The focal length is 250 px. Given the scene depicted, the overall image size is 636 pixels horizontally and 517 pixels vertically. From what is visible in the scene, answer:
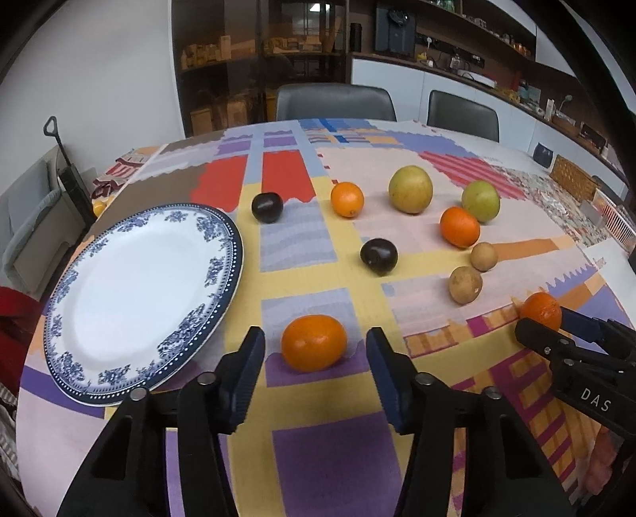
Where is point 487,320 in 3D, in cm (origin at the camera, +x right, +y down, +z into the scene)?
(13.1, 3.8, 15.0)

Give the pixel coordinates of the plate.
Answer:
[99,382]

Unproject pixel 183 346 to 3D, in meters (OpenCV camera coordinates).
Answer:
(-0.077, 0.044, 0.122)

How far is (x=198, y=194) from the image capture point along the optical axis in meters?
0.275

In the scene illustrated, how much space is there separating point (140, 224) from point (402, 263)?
0.270m

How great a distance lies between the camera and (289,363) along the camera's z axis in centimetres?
12.1

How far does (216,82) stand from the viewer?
976 millimetres

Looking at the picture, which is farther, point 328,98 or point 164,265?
point 328,98

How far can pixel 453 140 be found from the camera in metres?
0.501

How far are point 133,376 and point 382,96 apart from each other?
0.845 metres

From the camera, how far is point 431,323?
0.151 m

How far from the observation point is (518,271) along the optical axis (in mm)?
185

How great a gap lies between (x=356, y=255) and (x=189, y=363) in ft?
0.484

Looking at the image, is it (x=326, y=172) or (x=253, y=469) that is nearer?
(x=253, y=469)

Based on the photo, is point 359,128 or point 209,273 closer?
point 209,273

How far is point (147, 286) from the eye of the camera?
167mm

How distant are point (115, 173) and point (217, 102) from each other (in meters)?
0.693

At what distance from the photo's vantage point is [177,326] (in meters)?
0.138
